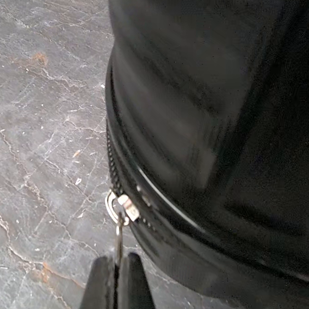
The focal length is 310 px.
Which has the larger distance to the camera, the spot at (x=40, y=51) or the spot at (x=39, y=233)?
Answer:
the spot at (x=40, y=51)
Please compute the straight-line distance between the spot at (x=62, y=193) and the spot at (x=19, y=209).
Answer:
approximately 30 millimetres
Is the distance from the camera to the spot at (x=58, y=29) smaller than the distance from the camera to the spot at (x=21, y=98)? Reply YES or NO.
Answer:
NO
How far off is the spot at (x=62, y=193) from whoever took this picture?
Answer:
approximately 214 millimetres
